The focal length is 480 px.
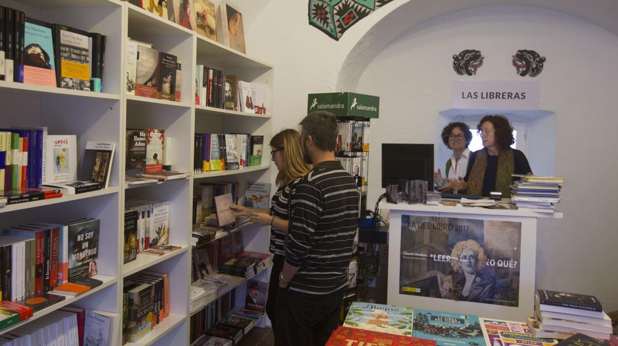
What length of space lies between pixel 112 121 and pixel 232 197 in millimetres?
1755

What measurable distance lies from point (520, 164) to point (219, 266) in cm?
320

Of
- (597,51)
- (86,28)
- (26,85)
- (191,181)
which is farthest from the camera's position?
(597,51)

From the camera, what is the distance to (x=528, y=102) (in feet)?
15.6

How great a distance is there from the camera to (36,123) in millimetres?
2229

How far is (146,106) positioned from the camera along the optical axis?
2.86m

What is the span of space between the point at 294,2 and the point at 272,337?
294 centimetres

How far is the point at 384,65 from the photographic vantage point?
505 centimetres

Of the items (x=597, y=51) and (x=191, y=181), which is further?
(x=597, y=51)

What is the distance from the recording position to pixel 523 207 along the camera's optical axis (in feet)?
10.4

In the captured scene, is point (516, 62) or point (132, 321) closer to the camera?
point (132, 321)

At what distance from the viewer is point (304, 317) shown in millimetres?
2562

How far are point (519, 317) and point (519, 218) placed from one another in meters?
0.63

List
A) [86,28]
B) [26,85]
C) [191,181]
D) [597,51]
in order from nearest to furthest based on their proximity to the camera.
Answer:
1. [26,85]
2. [86,28]
3. [191,181]
4. [597,51]

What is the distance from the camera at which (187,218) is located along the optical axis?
2.86 m

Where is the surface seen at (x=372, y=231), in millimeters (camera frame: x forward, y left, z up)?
(4608, -611, -563)

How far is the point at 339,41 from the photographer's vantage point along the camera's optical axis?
4.29m

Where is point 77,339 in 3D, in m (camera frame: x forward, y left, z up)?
(2.14, 1.05, -0.76)

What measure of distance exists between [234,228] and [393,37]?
2.70 meters

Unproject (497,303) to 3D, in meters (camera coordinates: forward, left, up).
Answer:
(3.11, -1.22, -0.85)

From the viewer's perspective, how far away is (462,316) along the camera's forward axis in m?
2.32

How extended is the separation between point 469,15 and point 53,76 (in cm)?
410

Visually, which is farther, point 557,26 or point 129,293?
point 557,26
